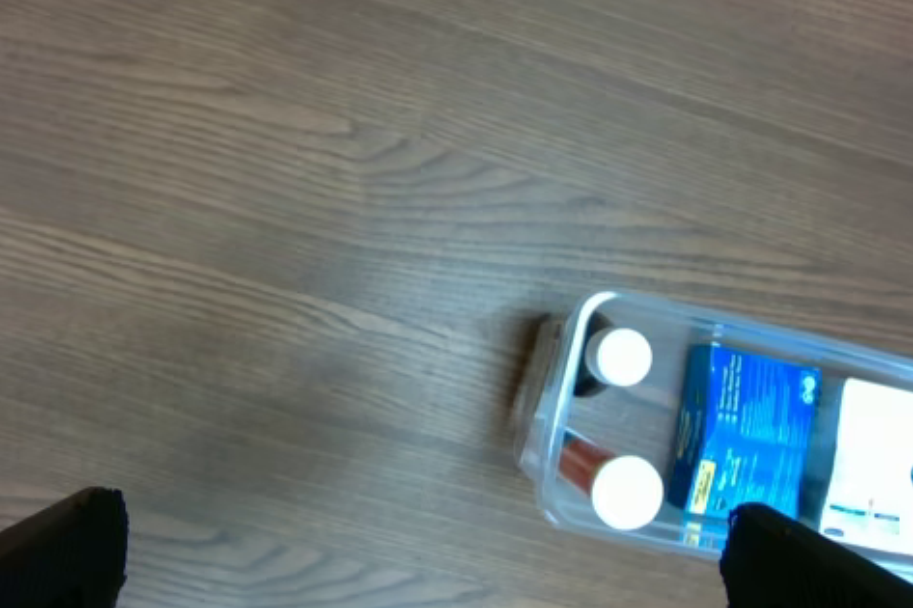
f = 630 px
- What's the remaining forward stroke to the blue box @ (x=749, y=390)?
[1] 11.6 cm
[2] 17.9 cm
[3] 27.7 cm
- 3
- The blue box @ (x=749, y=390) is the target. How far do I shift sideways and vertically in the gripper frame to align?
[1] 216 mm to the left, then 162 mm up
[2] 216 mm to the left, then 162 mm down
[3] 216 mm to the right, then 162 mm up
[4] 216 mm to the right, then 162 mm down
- 4
